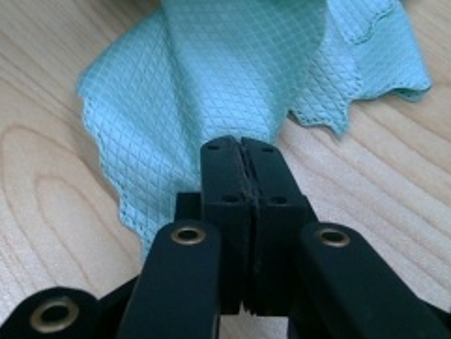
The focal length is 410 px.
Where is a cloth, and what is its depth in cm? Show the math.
Location: (274, 40)
Opposite edges: (79, 92), (421, 92)
Apparent span = 421 - 79 = 342 px
Actual span ~ 11.2 cm
Depth = focal length * actual span / apparent span = 410 * 11.2 / 342 = 13.4 cm
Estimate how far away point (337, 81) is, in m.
0.136
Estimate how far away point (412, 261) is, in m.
0.108
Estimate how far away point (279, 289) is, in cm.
7.3
